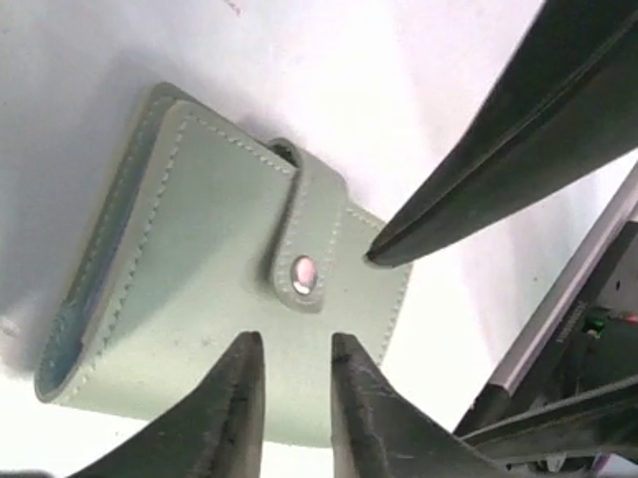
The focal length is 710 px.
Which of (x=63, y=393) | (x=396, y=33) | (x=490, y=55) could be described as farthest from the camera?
(x=490, y=55)

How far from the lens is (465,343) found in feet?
1.028

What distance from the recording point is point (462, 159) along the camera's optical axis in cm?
13.2

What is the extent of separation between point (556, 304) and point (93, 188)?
27.9 cm

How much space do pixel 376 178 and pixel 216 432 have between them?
0.166 metres

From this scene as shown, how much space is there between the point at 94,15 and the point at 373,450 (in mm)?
121

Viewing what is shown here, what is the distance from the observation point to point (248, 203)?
176 mm

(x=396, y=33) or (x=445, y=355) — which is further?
(x=445, y=355)

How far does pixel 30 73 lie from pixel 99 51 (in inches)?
0.69

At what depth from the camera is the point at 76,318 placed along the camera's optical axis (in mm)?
157

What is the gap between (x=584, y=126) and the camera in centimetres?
12.5

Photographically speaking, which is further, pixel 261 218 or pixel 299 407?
pixel 299 407

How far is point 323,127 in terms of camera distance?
22.2cm

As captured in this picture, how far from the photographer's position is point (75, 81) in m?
0.159

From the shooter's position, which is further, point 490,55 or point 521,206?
point 490,55

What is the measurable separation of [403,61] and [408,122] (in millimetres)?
21

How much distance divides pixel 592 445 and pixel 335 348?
0.048 m

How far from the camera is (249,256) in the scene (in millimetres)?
179

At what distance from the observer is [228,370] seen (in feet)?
0.386

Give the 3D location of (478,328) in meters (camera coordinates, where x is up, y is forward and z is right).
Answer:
(-0.041, 0.320, 0.072)

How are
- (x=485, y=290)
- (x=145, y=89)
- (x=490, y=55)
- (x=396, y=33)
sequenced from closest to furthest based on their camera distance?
(x=145, y=89) < (x=396, y=33) < (x=490, y=55) < (x=485, y=290)

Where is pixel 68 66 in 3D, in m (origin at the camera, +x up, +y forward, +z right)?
(0.038, 0.157, -0.056)

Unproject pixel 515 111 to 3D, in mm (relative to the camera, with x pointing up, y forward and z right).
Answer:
(21, 121, 33)
